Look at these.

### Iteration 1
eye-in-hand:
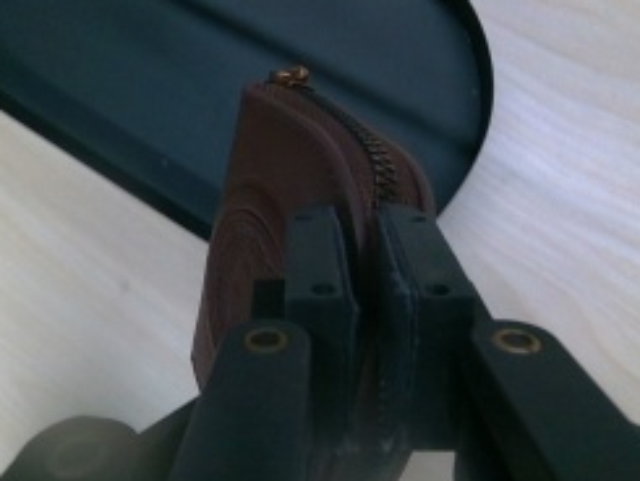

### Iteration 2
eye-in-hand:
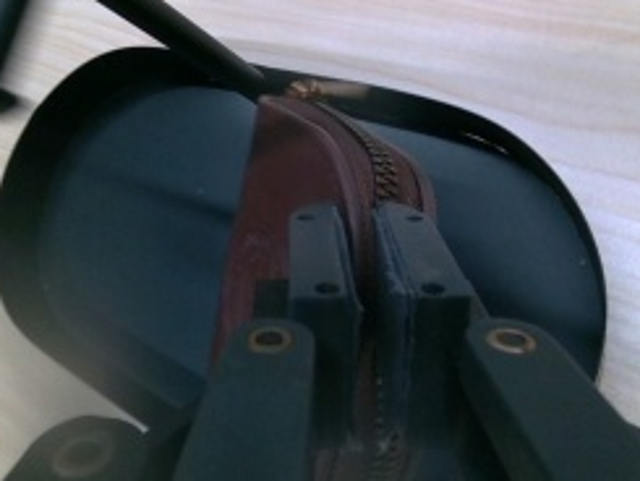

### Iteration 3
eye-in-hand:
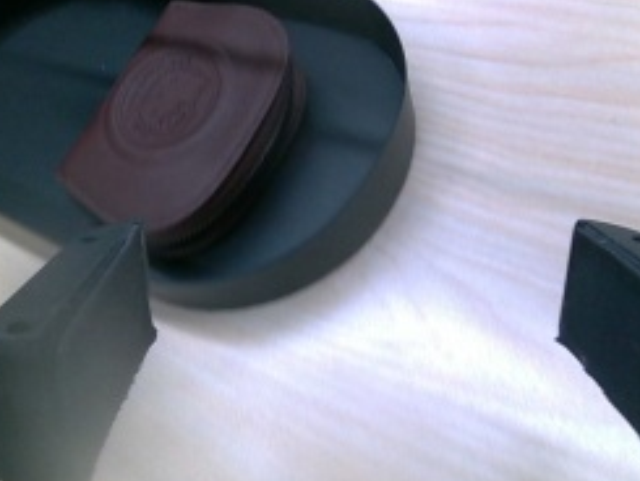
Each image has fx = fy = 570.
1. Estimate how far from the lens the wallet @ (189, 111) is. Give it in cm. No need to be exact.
I'd say 22 centimetres.
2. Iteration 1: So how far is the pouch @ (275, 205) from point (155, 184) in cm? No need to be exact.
It's about 14 centimetres.
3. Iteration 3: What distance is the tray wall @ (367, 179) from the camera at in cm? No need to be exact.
19 centimetres or so.
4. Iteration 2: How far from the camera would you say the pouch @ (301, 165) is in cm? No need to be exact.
The pouch @ (301, 165) sits about 16 centimetres away.
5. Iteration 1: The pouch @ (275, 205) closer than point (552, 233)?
yes
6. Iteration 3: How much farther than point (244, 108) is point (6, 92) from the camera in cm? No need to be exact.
Point (6, 92) is 10 centimetres farther back.
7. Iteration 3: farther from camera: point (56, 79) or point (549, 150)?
Point (56, 79) is the farther one.
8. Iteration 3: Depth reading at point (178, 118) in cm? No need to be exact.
Point (178, 118) sits about 22 centimetres away.
